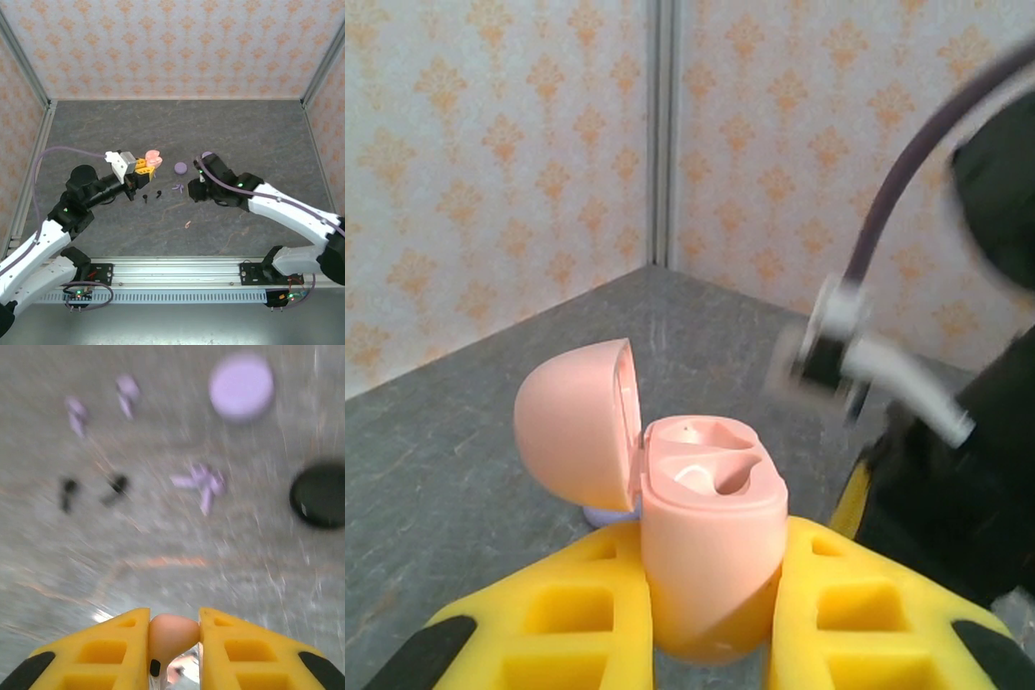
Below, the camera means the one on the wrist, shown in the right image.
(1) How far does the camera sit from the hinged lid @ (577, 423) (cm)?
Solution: 7.1 cm.
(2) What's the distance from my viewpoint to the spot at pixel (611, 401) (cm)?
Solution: Close to 7.0 cm.
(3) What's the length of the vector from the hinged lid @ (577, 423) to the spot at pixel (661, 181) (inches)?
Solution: My estimate is 34.1 in.
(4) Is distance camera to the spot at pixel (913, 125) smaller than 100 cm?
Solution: yes
